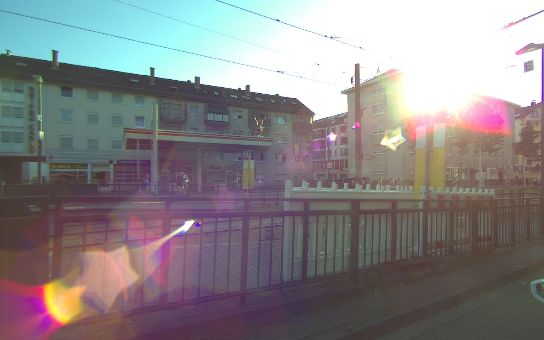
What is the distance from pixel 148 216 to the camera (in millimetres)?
9421

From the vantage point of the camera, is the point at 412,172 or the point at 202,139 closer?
the point at 412,172

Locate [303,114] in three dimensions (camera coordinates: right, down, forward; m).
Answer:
(4.82, -9.19, 46.51)

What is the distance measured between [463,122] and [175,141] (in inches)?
1077

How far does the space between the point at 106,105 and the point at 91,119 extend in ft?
7.47

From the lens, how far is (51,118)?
101 feet

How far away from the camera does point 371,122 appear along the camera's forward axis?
4045cm

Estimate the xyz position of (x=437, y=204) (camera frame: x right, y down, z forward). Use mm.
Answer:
(2588, 501, 4423)

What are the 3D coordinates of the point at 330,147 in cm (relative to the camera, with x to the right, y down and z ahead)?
(1605, -680, 7934)

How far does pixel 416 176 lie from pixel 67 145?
36930 mm

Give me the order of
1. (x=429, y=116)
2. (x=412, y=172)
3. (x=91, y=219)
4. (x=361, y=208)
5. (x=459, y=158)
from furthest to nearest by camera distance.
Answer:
(x=459, y=158) → (x=429, y=116) → (x=91, y=219) → (x=412, y=172) → (x=361, y=208)

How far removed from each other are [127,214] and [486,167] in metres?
58.4

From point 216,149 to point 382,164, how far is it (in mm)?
22814

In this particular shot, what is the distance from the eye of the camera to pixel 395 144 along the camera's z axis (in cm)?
3697

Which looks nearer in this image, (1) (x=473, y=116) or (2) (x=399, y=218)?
(2) (x=399, y=218)

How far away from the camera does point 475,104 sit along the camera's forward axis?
84.4ft

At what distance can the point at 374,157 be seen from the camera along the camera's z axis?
39858mm

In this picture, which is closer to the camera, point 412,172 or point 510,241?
point 412,172

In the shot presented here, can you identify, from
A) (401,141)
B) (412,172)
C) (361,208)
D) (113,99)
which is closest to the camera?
(361,208)

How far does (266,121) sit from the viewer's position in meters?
41.9

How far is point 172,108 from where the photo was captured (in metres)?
36.8

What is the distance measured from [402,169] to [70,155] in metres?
40.2

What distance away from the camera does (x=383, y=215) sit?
3626 millimetres
